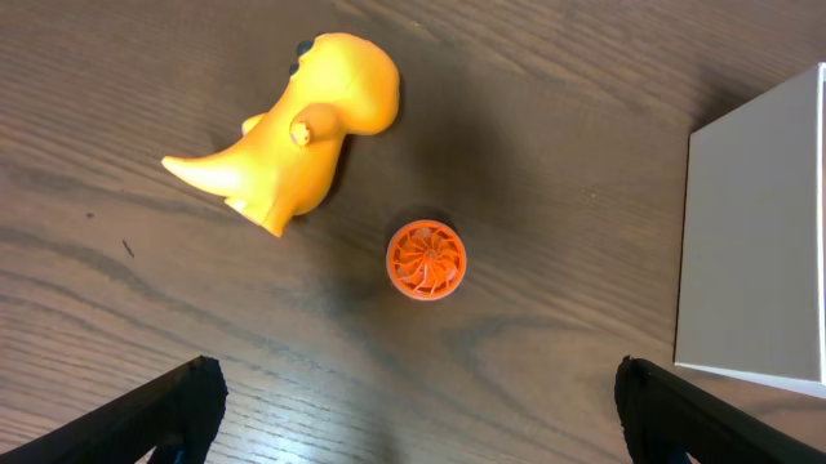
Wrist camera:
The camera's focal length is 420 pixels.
Which way should the orange toy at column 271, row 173 be pushed to move it toward the nearest side edge of the photo, right or left?
left
Seen by the camera, which item is not farther left, the orange disc or the orange toy?
the orange disc
If paint floods the photo upward from the bottom, does the orange disc stay clear of it longer than the orange toy?
no
